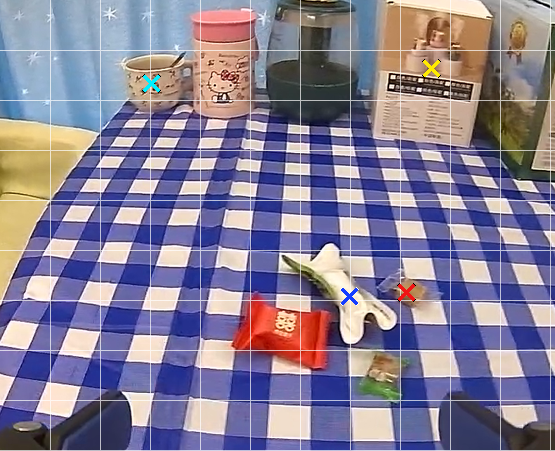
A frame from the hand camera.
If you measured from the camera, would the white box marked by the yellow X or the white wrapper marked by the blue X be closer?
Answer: The white wrapper.
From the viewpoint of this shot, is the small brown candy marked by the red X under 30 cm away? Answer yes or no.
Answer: No.
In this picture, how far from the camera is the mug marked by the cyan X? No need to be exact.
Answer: 69 cm.
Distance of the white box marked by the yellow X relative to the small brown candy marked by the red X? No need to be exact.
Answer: 32 cm.
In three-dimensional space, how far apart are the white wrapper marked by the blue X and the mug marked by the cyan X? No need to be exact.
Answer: 45 cm.
